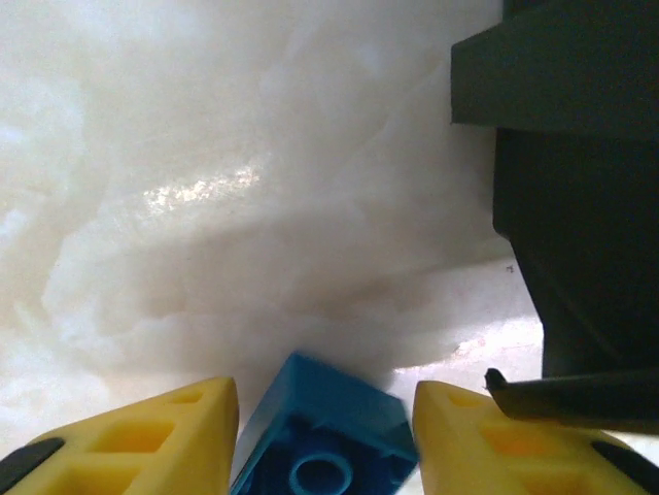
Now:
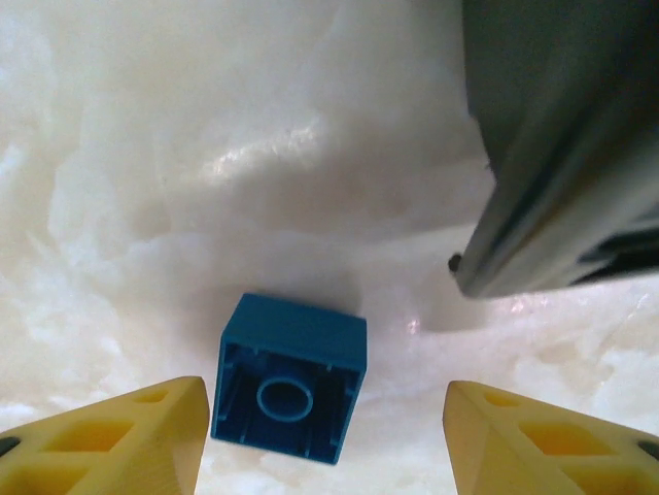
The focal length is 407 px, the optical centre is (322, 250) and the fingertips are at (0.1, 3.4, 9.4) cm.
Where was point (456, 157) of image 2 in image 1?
[480, 259]
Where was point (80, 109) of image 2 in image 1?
[104, 180]
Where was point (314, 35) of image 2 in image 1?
[364, 135]
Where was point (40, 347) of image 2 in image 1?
[3, 427]
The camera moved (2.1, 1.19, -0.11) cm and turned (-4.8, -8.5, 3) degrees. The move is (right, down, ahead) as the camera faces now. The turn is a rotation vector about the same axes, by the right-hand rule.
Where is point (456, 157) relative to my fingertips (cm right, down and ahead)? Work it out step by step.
Same point in image 1: (480, 259)
Lens distortion: small
Without the rotation = (480, 259) rotated by (4.8, 8.5, -3) degrees = (554, 214)
Parallax in x = 554 − 456 = 98 px
Pixels from centre = 554 − 322 = 232 px
Depth = (focal length × move right − pixels from centre × move ahead) ÷ parallax = (407 × 2.1 − 232 × (-0.11)) ÷ 98 = (854.7 − (-25.52)) ÷ 98 = 880.22 ÷ 98 = 9.0 cm
Right of the camera = (x − centre x) × depth ÷ focal length = (456 − 322) × 9.0 ÷ 407 = 3.0 cm
Down from the camera = (y − centre y) × depth ÷ focal length = (157 − 250) × 9.0 ÷ 407 = -2.1 cm
From the fingertips = (right, down, depth) − fingertips = (3.0, -2.1, 9.0) − (0.1, 3.4, 9.4) = (2.9, -5.5, -0.4) cm
Between the fingers? no
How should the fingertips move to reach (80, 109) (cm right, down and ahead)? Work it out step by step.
Same point in image 1: (104, 180)
Lens distortion: small
Without the rotation = (104, 180) rotated by (4.8, 8.5, -3) degrees = (170, 160)
Parallax in x = 170 − 80 = 90 px
Pixels from centre = 170 − 322 = -152 px
Depth = (focal length × move right − pixels from centre × move ahead) ÷ parallax = (407 × 2.1 − (-152) × (-0.11)) ÷ 90 = (854.7 − 16.72) ÷ 90 = 837.98 ÷ 90 = 9.3 cm
Right of the camera = (x − centre x) × depth ÷ focal length = (80 − 322) × 9.3 ÷ 407 = -5.5 cm
Down from the camera = (y − centre y) × depth ÷ focal length = (109 − 250) × 9.3 ÷ 407 = -3.2 cm
From the fingertips = (right, down, depth) − fingertips = (-5.5, -3.2, 9.3) − (0.1, 3.4, 9.4) = (-5.6, -6.6, -0.1) cm
Between the fingers? no
